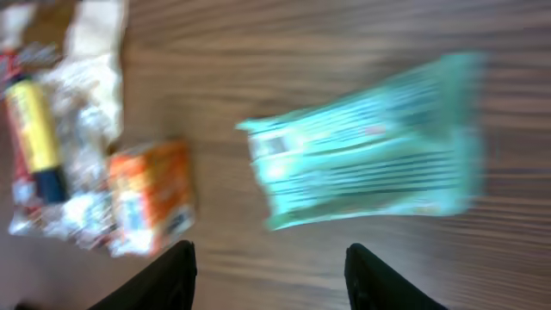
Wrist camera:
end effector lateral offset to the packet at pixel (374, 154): 5.6 cm to the right
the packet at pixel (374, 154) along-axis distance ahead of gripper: 7.0 cm
